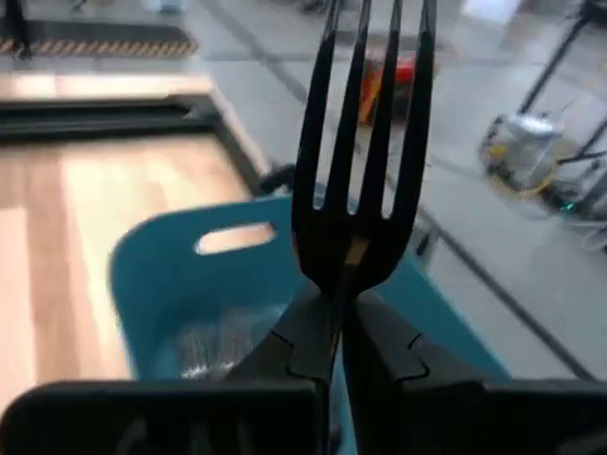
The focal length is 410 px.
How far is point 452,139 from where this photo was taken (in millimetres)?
2722

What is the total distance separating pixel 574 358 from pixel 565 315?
0.21 meters

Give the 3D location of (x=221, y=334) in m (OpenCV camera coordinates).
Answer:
(-0.064, 0.083, 0.318)

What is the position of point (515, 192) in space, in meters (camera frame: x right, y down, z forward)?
(1.209, -0.198, 2.359)

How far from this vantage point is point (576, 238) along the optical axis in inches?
84.23

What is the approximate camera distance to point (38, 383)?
274 millimetres

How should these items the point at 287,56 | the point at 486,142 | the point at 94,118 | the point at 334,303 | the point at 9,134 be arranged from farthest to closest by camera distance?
the point at 287,56, the point at 486,142, the point at 94,118, the point at 9,134, the point at 334,303

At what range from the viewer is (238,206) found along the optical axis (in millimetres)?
279

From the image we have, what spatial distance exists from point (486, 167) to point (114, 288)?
103.76 inches

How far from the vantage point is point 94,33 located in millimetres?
2627

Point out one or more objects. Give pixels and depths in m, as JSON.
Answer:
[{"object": "black fork", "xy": [353, 240], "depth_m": 0.087}]

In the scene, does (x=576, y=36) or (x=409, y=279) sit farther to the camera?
(x=576, y=36)

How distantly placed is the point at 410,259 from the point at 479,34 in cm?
525.0

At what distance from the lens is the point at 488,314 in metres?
1.61

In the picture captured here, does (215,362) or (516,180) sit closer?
(215,362)

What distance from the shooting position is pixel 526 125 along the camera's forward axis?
2.73 metres

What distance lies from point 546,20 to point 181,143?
5.35 meters

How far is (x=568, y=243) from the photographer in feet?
6.84
